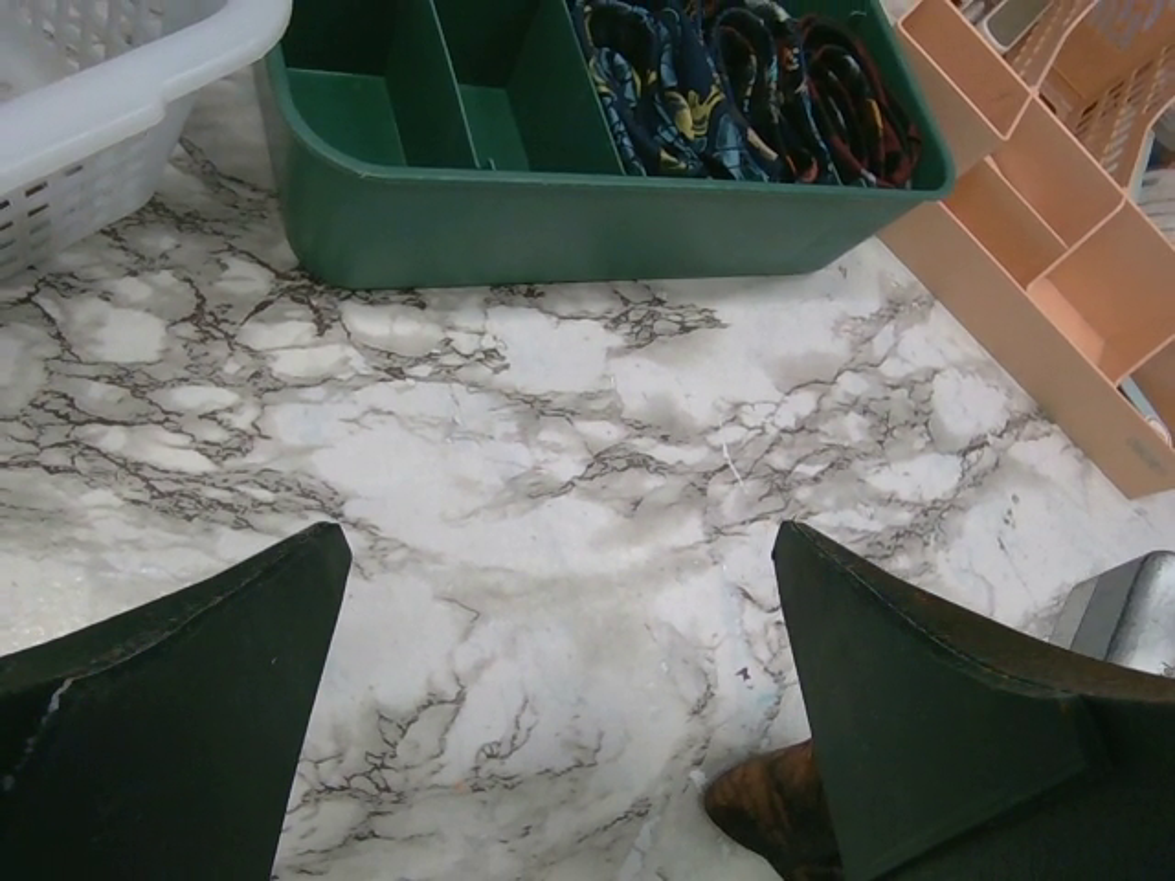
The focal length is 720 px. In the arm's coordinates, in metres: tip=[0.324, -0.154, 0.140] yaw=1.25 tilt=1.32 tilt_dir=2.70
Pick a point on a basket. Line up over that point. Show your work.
Basket: at (100, 74)
Where the gripper would land: (424, 633)
Offset right in the picture ≈ -0.108 m
Offset up in the picture ≈ 0.100 m
Picture right, in the arm's axes = (cos(yaw), sin(yaw)) = (cos(1.25), sin(1.25)) = (0.315, 0.949)
Picture up, in the arm's axes = (-sin(yaw), cos(yaw)) = (-0.949, 0.315)
Move = offset right · picture right + offset up · picture up = -0.108 · (0.315, 0.949) + 0.100 · (-0.949, 0.315) = (-0.129, -0.071) m
Target = tip + move = (0.324, -0.154) + (-0.129, -0.071) = (0.195, -0.225) m
Length of the move = √((-0.129)² + (-0.071)²) = 0.147 m
Lined up already (within 0.02 m)? 0.147 ≥ 0.02, so no
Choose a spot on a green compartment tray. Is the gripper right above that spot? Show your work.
Green compartment tray: at (443, 151)
Where the gripper would land: (424, 633)
Offset right in the picture ≈ -0.021 m (as if seen from straight overhead; perspective puts the point's pixel right of the landing spot)
Offset up in the picture ≈ 0.169 m
Picture right, in the arm's axes = (cos(yaw), sin(yaw)) = (cos(1.25), sin(1.25)) = (0.315, 0.949)
Picture up, in the arm's axes = (-sin(yaw), cos(yaw)) = (-0.949, 0.315)
Move = offset right · picture right + offset up · picture up = -0.021 · (0.315, 0.949) + 0.169 · (-0.949, 0.315) = (-0.167, 0.033) m
Target = tip + move = (0.324, -0.154) + (-0.167, 0.033) = (0.157, -0.121) m
Length of the move = √((-0.167)² + 0.033²) = 0.170 m
Lined up (within 0.02 m)? 0.170 ≥ 0.02, so no
